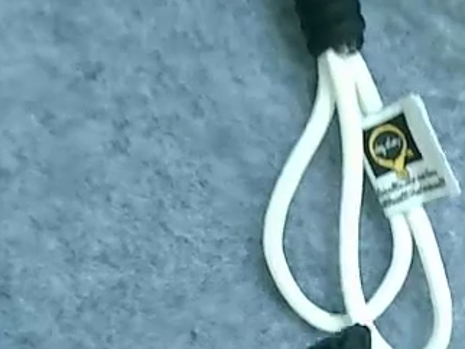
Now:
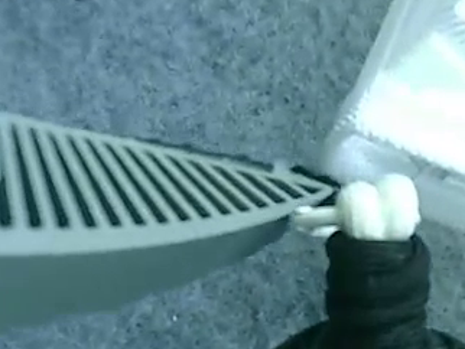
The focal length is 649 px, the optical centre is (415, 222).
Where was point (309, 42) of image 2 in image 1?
out of view
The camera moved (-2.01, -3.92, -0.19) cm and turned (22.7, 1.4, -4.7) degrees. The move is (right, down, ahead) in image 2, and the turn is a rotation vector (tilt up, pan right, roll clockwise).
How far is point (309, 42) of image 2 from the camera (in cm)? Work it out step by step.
In image 1: out of view, so can't triangulate
Estimated depth ~ 20.6 cm
